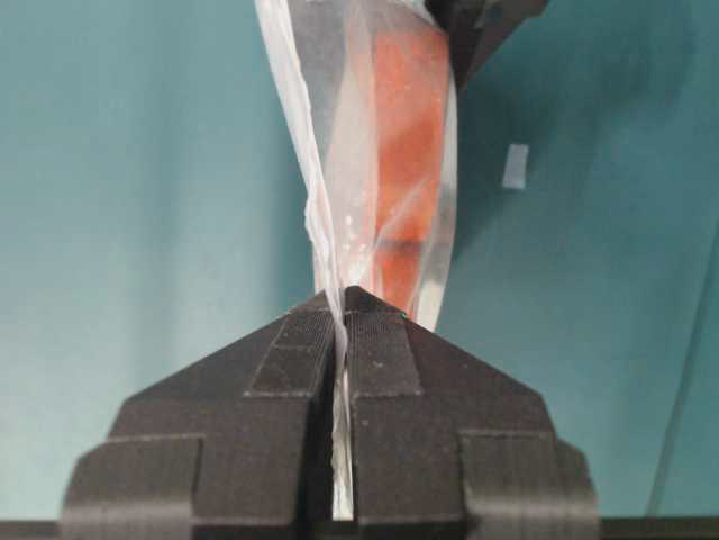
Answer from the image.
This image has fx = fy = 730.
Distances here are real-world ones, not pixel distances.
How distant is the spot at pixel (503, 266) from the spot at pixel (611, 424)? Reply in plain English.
About 92 mm, straight-line.

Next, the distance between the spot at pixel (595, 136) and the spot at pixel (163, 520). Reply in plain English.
Straight line: 256 mm.

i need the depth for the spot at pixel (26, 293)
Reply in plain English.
335 mm from the camera.

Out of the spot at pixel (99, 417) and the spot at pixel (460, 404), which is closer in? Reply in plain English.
It's the spot at pixel (460, 404).

